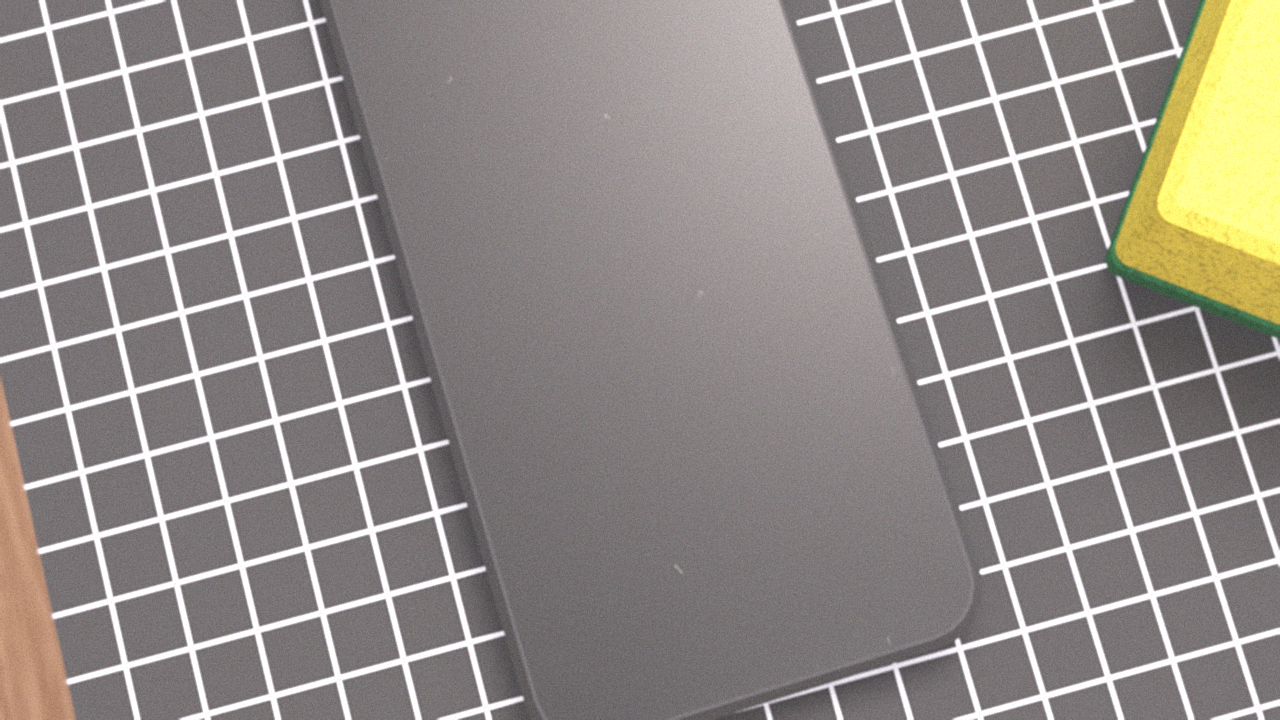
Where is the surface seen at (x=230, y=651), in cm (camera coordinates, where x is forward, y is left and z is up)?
(30.6, 6.0, -4.3)

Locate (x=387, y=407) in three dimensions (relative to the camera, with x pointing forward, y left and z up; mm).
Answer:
(313, 38, -7)

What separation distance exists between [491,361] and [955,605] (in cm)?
7.6

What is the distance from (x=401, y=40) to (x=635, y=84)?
3.6 cm

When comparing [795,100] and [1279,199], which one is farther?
[795,100]

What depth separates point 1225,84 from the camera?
0.29 m

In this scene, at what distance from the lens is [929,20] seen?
0.33m

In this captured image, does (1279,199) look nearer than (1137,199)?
Yes

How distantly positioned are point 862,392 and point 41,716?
913 mm

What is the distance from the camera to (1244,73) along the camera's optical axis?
0.29m

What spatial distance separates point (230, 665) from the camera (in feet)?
1.00

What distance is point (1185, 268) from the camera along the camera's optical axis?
300mm

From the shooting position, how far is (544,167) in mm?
312

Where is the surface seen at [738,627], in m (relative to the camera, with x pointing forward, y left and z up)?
(0.299, -0.014, -0.038)

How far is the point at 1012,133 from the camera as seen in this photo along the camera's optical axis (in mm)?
321

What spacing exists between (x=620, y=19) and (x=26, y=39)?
0.303 feet

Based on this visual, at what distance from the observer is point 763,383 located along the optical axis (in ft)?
1.00

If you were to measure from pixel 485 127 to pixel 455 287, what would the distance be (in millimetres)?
25

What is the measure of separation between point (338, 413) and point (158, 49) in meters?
0.06

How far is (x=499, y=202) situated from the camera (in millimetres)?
311
